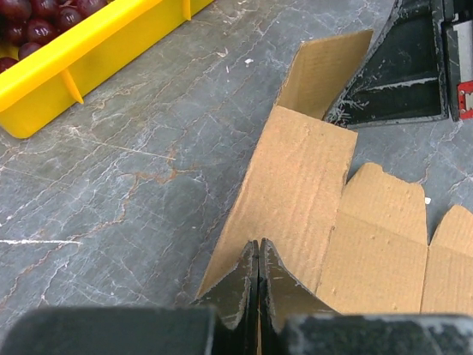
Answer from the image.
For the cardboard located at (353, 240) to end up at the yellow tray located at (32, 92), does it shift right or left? Left.
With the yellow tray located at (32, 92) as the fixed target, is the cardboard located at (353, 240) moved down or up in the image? Up.
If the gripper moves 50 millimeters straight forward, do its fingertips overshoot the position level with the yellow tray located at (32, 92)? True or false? False.
